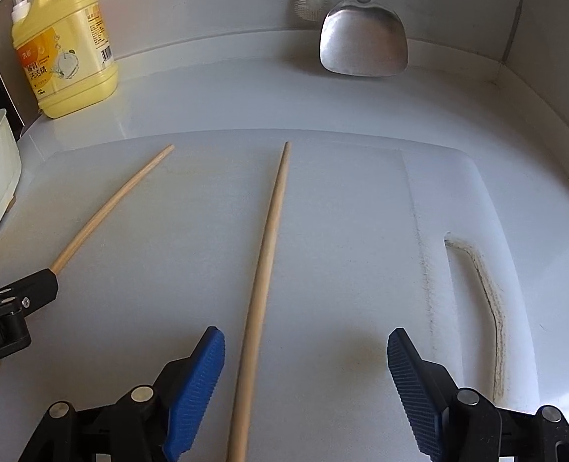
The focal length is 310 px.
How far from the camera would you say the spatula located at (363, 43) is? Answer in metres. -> 0.273 m.
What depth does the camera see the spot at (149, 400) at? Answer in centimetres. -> 6.8 cm.
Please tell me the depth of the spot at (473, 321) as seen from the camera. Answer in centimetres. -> 12.3 cm.
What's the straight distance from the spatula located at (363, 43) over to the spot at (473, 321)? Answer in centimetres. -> 28.7 cm.
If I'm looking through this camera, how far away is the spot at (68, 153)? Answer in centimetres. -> 24.5 cm.
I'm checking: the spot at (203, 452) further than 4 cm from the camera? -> Yep.
